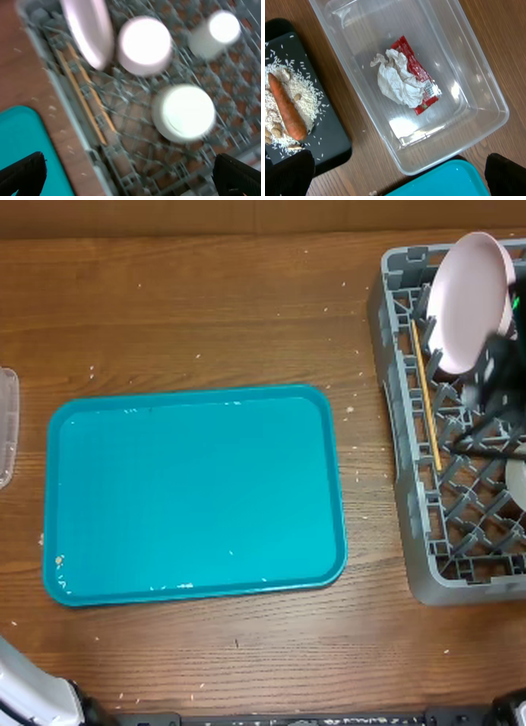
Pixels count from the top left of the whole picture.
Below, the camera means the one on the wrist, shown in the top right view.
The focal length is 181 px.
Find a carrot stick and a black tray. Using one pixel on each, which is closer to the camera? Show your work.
Carrot stick: pixel (285, 112), depth ≈ 31.1 cm
Black tray: pixel (327, 134), depth ≈ 34.6 cm
Comparison: 31.1 < 34.6
Closer to the camera: carrot stick
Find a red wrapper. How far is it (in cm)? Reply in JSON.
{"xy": [414, 65], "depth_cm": 29.5}
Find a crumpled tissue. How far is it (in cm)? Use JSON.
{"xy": [397, 79], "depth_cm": 29.1}
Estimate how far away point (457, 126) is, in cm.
37.0
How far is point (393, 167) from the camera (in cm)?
36.1
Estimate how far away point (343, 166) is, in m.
0.352
